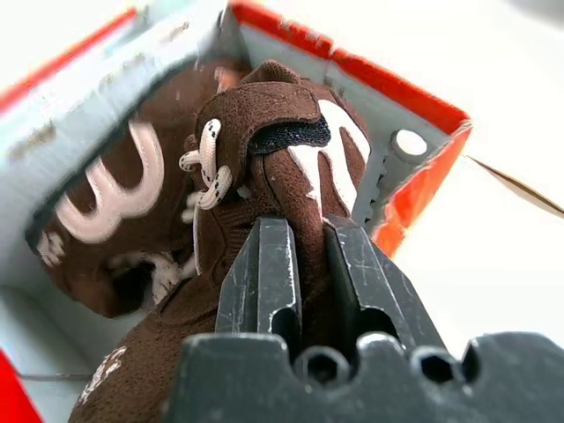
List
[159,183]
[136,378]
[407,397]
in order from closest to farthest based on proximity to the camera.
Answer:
1. [407,397]
2. [136,378]
3. [159,183]

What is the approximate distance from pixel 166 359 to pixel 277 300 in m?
0.042

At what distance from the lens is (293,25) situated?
0.678 ft

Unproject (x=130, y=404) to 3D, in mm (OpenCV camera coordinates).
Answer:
(-35, 46, 82)

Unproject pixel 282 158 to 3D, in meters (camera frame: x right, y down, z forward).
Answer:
(0.001, -0.014, 0.093)

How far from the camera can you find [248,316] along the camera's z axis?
6.1 cm

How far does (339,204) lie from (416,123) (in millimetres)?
117

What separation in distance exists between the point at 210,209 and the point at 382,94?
13.8 cm

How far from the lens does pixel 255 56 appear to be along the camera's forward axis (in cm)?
23.2

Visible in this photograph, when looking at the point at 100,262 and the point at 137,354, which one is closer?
the point at 137,354

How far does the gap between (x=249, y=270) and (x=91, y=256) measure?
0.131m

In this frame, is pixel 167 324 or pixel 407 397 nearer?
pixel 407 397

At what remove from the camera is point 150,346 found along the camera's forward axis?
3.75 inches

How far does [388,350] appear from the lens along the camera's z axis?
5.4 cm

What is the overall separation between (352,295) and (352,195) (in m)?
0.051

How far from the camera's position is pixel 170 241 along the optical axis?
167 millimetres

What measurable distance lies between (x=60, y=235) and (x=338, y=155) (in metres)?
0.144

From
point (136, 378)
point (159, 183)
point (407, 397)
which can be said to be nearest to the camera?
point (407, 397)

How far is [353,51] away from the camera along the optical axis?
19.6cm

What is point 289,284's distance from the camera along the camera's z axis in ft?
0.215

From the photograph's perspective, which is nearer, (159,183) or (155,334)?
(155,334)

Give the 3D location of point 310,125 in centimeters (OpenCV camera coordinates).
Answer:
(1.0, -2.5, 10.2)

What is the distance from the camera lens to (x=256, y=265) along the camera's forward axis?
0.072 metres
